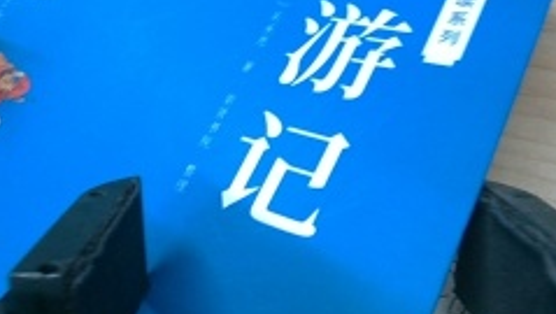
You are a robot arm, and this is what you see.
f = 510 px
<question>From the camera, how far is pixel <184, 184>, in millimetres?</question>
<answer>Around 111 millimetres.</answer>
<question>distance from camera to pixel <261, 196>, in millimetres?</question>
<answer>106 millimetres or so.</answer>
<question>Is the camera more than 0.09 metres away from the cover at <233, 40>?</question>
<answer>Yes</answer>
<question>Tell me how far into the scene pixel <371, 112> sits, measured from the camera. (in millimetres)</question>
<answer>Approximately 107 millimetres.</answer>
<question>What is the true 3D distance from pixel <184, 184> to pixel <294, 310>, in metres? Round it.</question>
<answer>~0.04 metres</answer>
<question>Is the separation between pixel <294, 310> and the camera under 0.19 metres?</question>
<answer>Yes</answer>
